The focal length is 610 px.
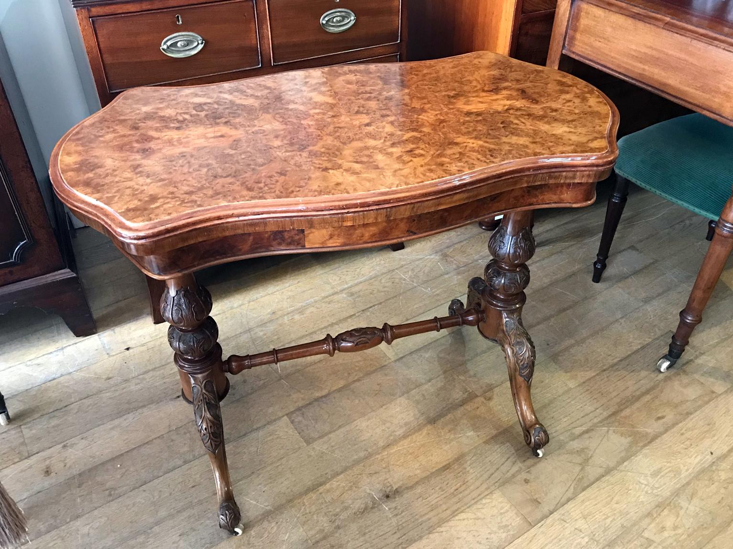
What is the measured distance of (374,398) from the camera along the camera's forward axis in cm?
159

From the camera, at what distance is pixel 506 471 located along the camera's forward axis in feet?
4.64

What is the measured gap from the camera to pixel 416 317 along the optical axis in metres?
1.83

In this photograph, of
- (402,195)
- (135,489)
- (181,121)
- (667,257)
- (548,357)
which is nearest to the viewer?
(402,195)

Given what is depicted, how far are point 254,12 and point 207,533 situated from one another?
1.25 m

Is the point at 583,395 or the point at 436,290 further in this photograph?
the point at 436,290

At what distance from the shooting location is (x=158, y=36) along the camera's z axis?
1.46 metres

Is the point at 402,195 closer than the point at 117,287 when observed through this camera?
Yes

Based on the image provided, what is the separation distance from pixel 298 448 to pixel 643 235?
1.47 m

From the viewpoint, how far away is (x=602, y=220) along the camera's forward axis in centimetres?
229

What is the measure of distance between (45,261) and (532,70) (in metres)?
1.32

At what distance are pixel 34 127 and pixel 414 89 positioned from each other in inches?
54.6

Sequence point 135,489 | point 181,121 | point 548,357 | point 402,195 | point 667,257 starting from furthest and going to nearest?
point 667,257
point 548,357
point 135,489
point 181,121
point 402,195

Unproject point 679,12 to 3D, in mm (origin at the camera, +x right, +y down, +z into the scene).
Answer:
(731, -613, 1422)

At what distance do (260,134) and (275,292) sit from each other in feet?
2.90

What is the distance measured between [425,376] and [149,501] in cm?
74

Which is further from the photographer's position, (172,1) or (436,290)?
(436,290)

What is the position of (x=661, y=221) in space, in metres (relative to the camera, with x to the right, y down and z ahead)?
(1.09, -0.20, 2.26)

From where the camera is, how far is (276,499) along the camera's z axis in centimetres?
136

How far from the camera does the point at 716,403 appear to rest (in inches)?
62.0

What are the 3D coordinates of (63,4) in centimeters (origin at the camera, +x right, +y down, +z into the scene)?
(-88, -79, 177)

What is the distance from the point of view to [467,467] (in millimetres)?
1421

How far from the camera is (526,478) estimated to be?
1396 mm
